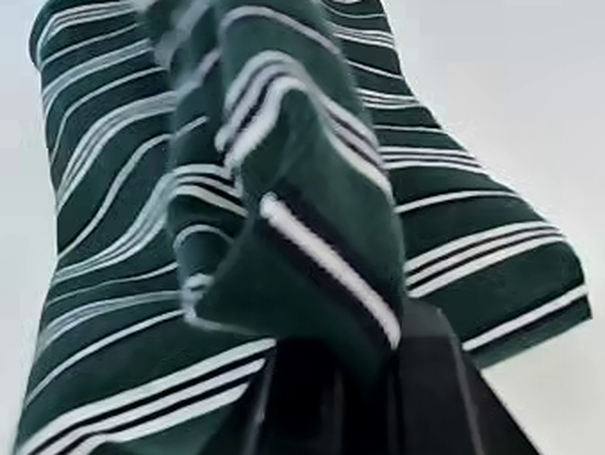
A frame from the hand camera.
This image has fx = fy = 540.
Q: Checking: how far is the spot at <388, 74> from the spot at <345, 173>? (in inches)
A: 5.6 in
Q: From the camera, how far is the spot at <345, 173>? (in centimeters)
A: 8.1 cm
